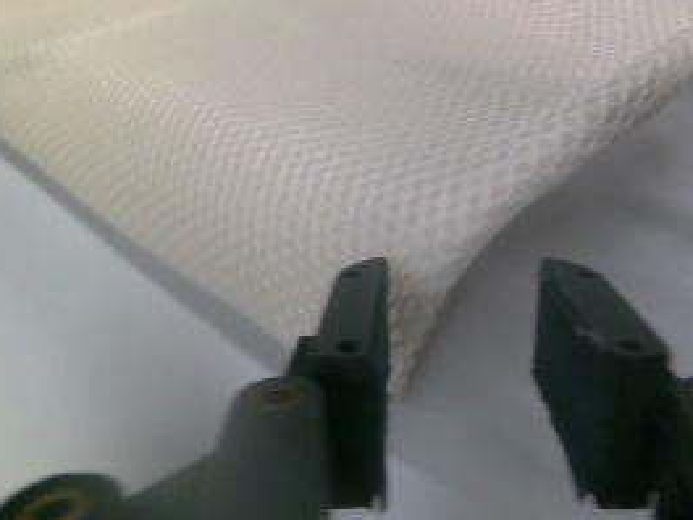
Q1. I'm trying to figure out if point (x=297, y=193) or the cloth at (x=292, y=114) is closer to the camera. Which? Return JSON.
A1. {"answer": "point (x=297, y=193)"}

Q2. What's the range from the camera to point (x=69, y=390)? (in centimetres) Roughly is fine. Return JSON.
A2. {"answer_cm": 18}

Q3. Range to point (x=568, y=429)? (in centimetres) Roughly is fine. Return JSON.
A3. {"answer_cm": 8}

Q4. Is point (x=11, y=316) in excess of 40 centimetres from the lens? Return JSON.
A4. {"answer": false}

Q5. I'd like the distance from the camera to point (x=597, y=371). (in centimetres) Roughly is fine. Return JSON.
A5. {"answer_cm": 7}

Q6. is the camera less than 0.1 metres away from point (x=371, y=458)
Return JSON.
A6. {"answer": true}

